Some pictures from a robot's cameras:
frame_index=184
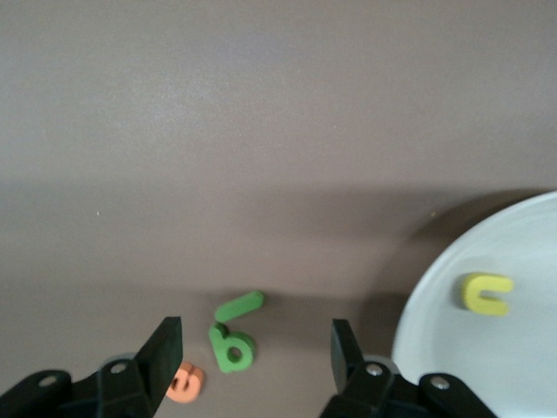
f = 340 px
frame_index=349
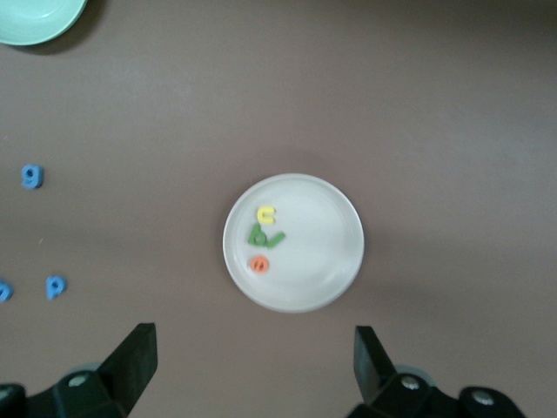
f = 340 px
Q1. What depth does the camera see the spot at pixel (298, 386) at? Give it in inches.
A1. 21.2 inches.

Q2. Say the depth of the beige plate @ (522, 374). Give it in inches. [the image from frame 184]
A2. 8.1 inches.

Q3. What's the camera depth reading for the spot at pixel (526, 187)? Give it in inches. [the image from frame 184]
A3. 7.5 inches.

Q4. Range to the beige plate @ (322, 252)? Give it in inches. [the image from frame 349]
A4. 19.8 inches.

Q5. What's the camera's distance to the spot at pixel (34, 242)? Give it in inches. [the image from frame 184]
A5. 8.7 inches.

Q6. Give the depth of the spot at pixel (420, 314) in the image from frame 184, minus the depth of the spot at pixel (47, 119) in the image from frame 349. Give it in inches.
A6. -10.9 inches.

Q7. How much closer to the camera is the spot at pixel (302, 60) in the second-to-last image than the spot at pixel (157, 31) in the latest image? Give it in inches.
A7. 10.5 inches.

